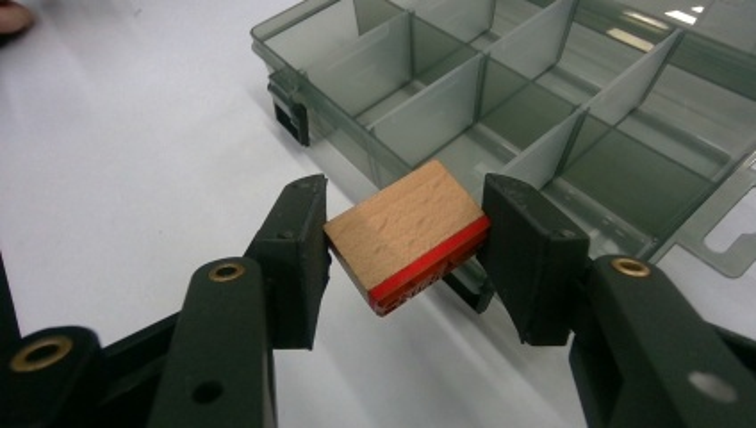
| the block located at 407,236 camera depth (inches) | 3 |
